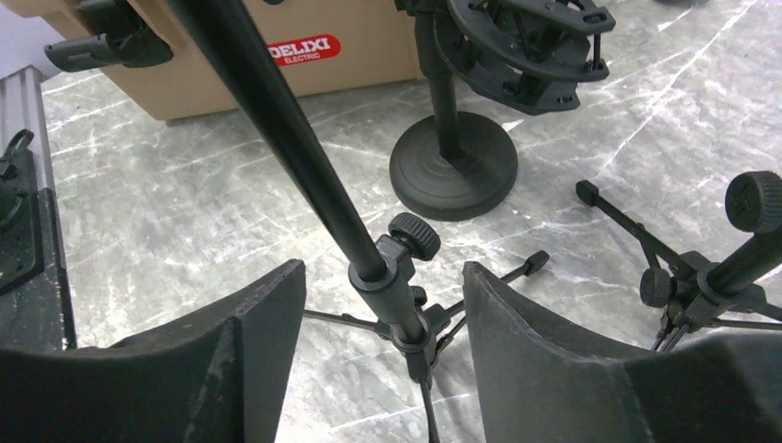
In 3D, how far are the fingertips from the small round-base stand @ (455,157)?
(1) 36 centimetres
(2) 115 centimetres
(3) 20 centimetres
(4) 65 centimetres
3
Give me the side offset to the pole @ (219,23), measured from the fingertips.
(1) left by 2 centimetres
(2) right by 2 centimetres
1
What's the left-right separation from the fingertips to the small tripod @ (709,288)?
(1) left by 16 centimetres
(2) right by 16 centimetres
2
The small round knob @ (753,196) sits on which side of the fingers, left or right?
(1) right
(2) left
1
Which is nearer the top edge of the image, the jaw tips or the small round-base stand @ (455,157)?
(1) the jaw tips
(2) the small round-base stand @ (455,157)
2
